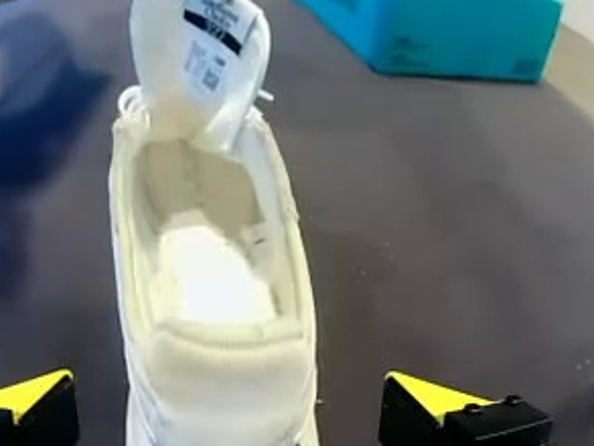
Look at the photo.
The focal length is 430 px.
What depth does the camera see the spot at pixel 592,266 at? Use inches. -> About 11.9 in.
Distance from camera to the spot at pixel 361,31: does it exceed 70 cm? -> No.
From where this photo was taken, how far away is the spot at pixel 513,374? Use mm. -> About 230 mm.
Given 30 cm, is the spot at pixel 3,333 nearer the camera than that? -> Yes.
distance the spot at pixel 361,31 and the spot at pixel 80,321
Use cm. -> About 45.8 cm.
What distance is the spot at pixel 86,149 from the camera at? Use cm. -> About 33.3 cm.
